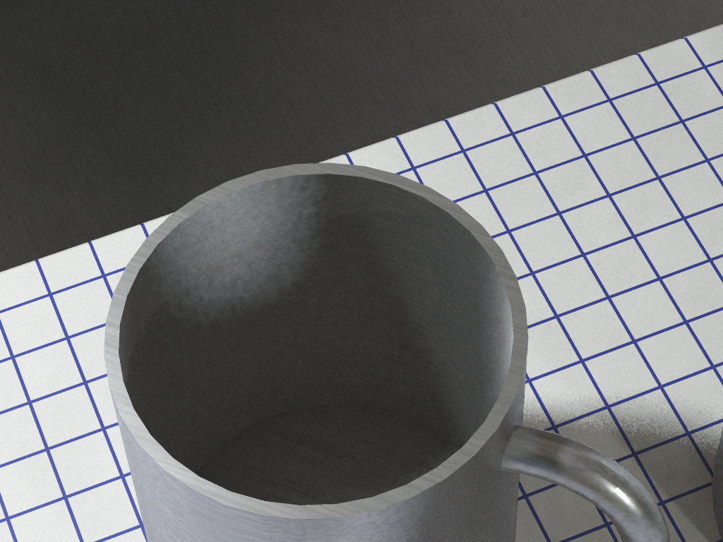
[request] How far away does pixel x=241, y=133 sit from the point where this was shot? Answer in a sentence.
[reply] The photo places pixel x=241, y=133 at a depth of 149.8 centimetres.
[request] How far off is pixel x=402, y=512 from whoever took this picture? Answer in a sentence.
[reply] The photo places pixel x=402, y=512 at a depth of 40.5 centimetres.
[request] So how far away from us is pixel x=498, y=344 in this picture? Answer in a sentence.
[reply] Pixel x=498, y=344 lies at roughly 45.2 centimetres from the camera.
